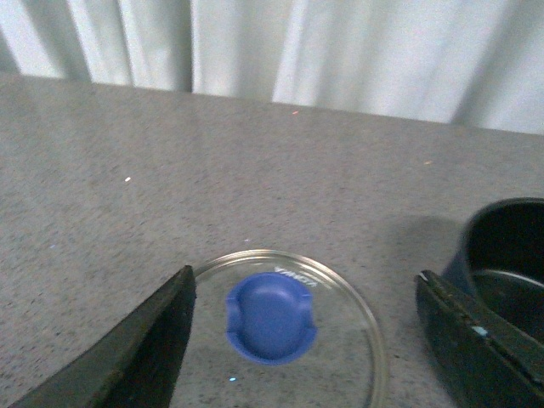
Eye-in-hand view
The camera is 0.236 m above the table.
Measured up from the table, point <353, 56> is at 0.080 m.
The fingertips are 0.153 m off the table.
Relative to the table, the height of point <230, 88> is 0.019 m.
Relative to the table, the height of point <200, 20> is 0.120 m.
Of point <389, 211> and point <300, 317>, point <300, 317> is higher.
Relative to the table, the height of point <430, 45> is 0.113 m.
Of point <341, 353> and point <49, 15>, point <49, 15> is higher.
